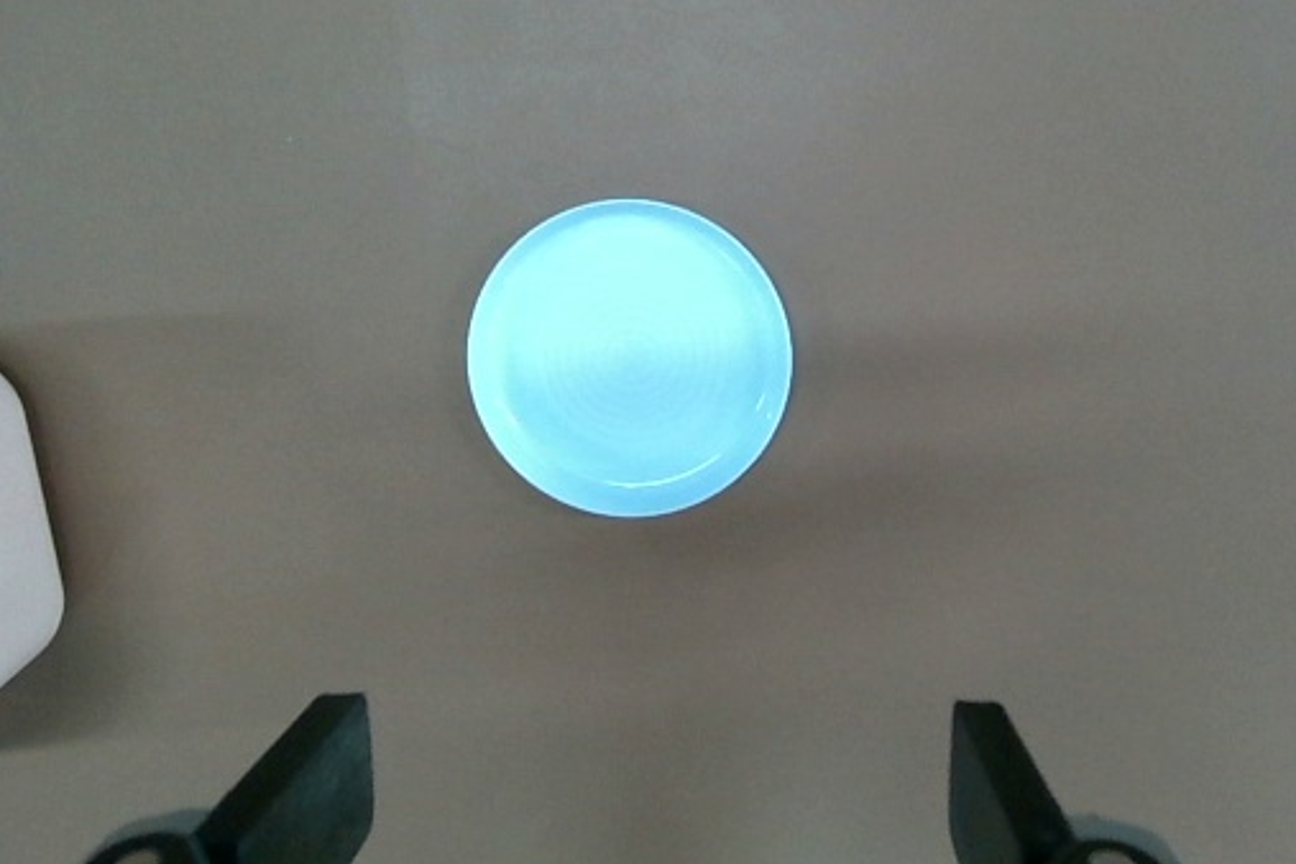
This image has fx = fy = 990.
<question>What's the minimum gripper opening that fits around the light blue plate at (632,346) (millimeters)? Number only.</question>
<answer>184</answer>
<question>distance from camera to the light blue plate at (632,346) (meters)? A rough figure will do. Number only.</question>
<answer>0.57</answer>
